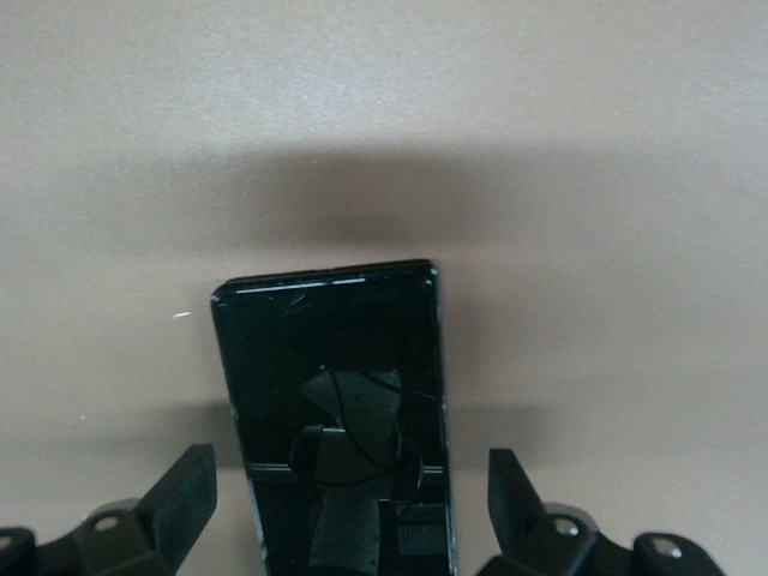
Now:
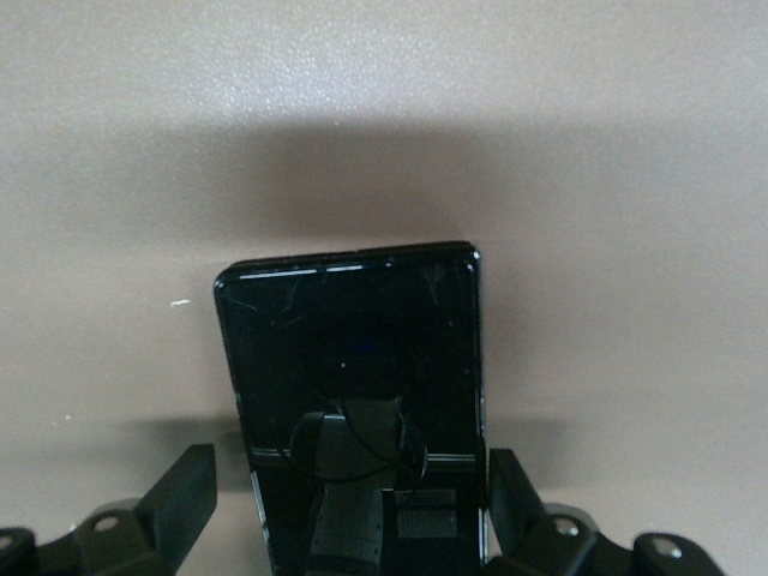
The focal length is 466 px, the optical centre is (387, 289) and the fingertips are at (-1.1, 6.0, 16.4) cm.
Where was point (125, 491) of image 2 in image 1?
[133, 481]
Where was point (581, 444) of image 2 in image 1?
[558, 427]
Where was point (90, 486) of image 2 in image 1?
[101, 477]
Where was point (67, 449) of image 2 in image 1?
[82, 443]
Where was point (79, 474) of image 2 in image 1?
[92, 467]
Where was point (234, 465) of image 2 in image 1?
[232, 458]
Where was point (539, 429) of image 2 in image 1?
[518, 414]
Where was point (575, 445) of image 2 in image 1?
[552, 428]
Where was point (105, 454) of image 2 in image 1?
[116, 446]
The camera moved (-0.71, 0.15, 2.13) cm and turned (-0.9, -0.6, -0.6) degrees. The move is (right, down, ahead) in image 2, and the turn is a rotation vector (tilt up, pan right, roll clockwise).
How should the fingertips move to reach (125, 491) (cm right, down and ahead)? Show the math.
Match in image 1: (133, 481)
Lens distortion: small
With the camera's turn undone = (133, 481) rotated by (0.9, 0.6, 0.6) degrees = (139, 469)
Shift in y = 469 − 491 = -22 px
Pixels from centre = 469 − 289 = 180 px
Depth = (focal length × move down − pixels from centre × move ahead) / shift = (466 × 0.15 − 180 × 2.13) / (-22) = (69.9 − 383.4) / (-22) = -313.5 / (-22) = 14.2 cm
Right of the camera = (x − centre x) × depth / focal length = (125 − 387) × 14.2 / 466 = -8.0 cm
Down from the camera = (y − centre y) × depth / focal length = (491 − 289) × 14.2 / 466 = 6.2 cm
From the fingertips = (right, down, depth) − fingertips = (-8.0, 6.2, 14.2) − (-1.1, 6.0, 16.4) = (-6.9, 0.2, -2.2) cm
Would the fingertips close on that exact spot? no
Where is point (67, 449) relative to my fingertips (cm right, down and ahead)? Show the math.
Match in image 1: (82, 443)
Lens distortion: small
With the camera's turn undone = (82, 443) rotated by (0.9, 0.6, 0.6) degrees = (89, 431)
Shift in x = 89 − 67 = 22 px
Pixels from centre = 89 − 387 = -298 px
Depth = (focal length × move right − pixels from centre × move ahead) / shift = (466 × (-0.71) − (-298) × 2.13) / 22 = (-330.86 − (-634.74)) / 22 = 303.88 / 22 = 13.8 cm
Right of the camera = (x − centre x) × depth / focal length = (67 − 387) × 13.8 / 466 = -9.5 cm
Down from the camera = (y − centre y) × depth / focal length = (449 − 289) × 13.8 / 466 = 4.7 cm
From the fingertips = (right, down, depth) − fingertips = (-9.5, 4.7, 13.8) − (-1.1, 6.0, 16.4) = (-8.4, -1.3, -2.6) cm
Would the fingertips close on that exact spot? no
